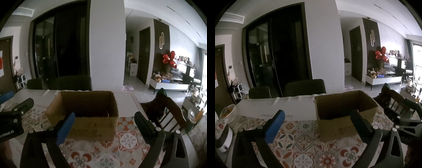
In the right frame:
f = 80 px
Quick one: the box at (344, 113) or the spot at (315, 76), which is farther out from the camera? spot at (315, 76)
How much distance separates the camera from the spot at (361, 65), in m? 2.45
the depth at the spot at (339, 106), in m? 0.37
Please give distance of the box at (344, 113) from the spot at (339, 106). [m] 0.07
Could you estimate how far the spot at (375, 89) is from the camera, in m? 2.02
